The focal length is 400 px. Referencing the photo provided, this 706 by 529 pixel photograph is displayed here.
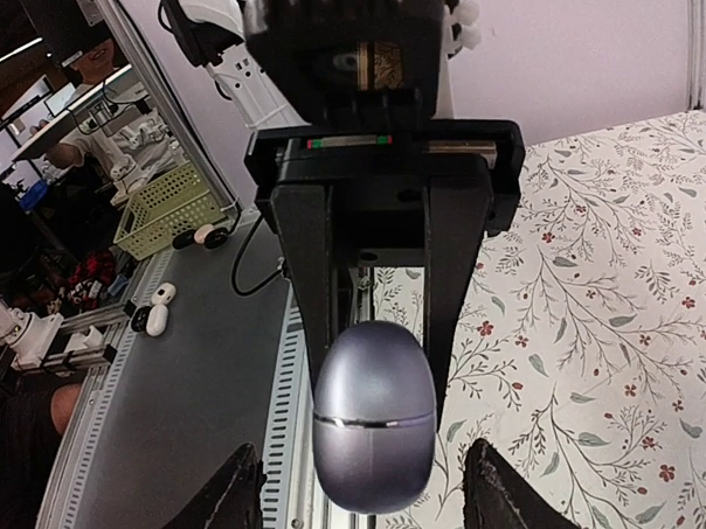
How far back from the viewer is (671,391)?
29.0cm

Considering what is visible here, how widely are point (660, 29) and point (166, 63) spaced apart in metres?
0.93

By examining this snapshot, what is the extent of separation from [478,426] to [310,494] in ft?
0.61

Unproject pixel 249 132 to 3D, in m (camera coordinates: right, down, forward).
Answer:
(-0.198, -0.251, 0.715)

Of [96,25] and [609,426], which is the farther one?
[96,25]

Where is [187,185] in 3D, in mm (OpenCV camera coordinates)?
(-446, -213, 998)

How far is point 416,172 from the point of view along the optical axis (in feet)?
0.40

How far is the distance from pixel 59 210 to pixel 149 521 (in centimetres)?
393.9

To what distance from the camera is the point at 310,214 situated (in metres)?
0.12

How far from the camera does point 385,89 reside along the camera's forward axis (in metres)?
0.08

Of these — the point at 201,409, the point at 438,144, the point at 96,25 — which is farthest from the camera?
the point at 96,25

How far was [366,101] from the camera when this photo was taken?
85 millimetres

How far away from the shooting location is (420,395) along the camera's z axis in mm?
76

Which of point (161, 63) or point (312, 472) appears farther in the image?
point (161, 63)

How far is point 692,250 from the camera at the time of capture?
14.81 inches

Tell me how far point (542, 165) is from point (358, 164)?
577 mm

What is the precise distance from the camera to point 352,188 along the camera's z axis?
0.13 m

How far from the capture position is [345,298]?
0.515 feet

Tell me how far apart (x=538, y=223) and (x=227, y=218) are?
24.75 inches

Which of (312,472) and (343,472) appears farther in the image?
(312,472)

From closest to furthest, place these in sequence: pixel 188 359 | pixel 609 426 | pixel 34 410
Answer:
pixel 609 426 → pixel 188 359 → pixel 34 410

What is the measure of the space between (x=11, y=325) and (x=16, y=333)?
0.079ft

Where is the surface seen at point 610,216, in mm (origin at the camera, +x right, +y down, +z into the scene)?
(355, -65, 467)
